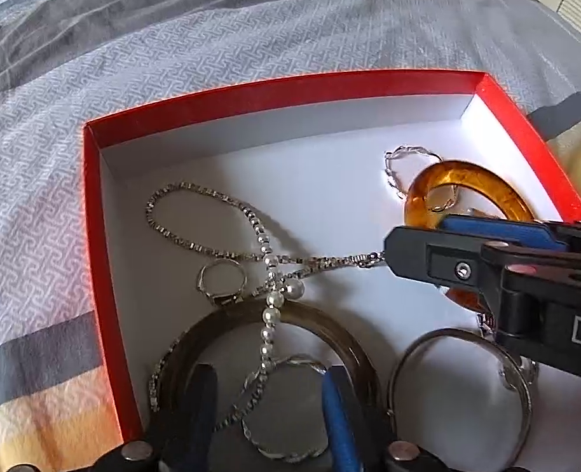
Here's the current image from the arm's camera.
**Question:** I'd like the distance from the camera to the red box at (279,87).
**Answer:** 159 millimetres

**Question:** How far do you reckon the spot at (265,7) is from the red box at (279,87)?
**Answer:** 144 millimetres

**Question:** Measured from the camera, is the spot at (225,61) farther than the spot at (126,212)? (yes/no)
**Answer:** Yes

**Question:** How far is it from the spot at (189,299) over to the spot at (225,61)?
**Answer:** 148 millimetres

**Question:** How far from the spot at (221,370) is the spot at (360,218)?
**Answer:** 87 millimetres

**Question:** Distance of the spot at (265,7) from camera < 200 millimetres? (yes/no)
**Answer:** No

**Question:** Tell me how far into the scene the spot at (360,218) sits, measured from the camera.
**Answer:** 170 millimetres

